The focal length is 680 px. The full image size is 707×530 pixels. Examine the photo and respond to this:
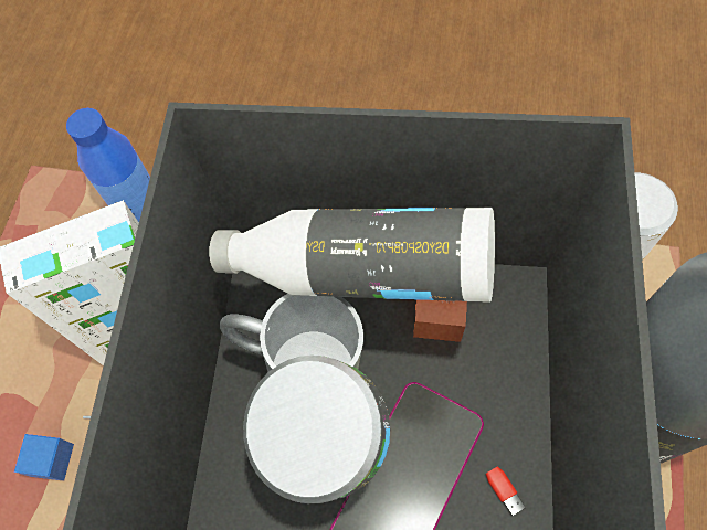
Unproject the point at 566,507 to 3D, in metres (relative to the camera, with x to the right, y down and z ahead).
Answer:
(0.154, 0.176, 0.505)

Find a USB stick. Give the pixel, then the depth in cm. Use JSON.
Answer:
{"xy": [505, 490], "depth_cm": 54.3}

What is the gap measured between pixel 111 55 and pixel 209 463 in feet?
5.008

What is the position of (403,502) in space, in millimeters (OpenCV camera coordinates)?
(40, 189, 543)

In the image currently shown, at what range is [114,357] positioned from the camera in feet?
1.260

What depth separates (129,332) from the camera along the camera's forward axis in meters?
0.404

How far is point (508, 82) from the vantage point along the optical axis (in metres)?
1.696

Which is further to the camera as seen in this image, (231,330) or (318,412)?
(231,330)

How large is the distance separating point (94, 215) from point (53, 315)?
3.45 inches

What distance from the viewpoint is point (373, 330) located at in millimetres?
613

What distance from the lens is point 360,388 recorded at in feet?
1.288

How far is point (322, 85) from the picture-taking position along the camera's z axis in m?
1.719

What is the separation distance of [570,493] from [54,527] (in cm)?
41.3

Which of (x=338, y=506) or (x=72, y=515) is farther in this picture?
(x=338, y=506)

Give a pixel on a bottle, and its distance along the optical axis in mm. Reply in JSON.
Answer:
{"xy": [368, 253], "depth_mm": 411}

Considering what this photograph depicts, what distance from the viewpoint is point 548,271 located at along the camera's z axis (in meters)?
0.622

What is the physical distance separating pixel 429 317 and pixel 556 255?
124mm

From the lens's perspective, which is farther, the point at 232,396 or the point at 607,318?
the point at 232,396

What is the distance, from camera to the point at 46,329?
62.9cm

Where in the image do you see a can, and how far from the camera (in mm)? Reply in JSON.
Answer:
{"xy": [316, 430], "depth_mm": 393}
